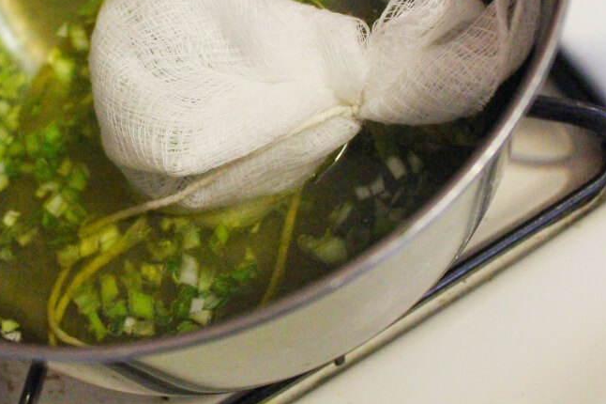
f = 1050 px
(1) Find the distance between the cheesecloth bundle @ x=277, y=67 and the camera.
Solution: 27.3 centimeters.
